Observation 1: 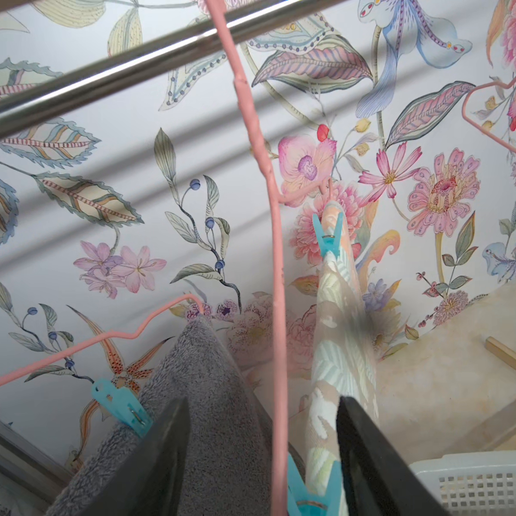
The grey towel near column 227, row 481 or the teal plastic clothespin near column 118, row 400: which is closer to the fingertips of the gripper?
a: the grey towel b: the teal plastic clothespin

b: the teal plastic clothespin

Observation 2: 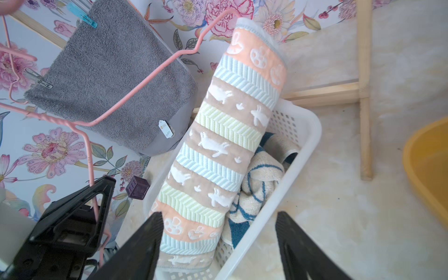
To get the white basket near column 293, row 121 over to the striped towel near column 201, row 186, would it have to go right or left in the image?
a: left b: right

a: left

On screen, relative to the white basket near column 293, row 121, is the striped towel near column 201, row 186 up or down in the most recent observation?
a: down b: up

a: down

